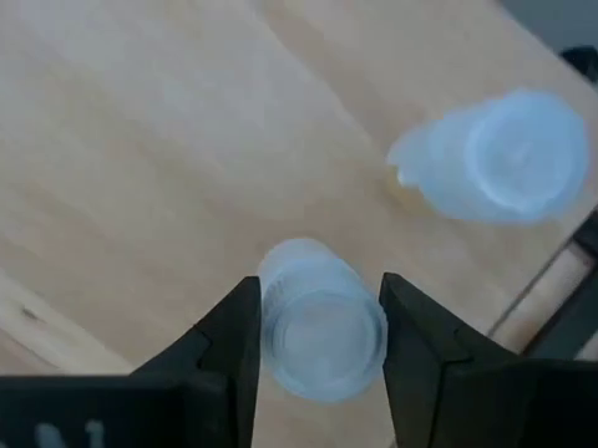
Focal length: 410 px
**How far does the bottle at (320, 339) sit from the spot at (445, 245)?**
94 mm

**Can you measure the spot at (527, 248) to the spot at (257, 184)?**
110 mm

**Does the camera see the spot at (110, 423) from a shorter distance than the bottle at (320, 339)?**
yes

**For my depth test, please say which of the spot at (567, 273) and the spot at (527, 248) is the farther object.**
the spot at (567, 273)

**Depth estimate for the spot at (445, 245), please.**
164 mm

